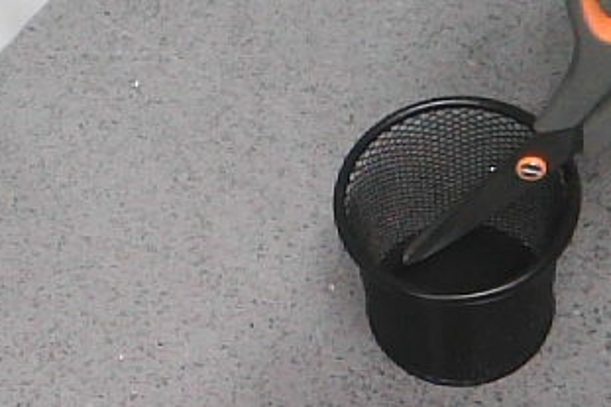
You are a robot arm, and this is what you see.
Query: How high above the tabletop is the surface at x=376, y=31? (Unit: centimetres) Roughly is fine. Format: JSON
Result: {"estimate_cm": 0}
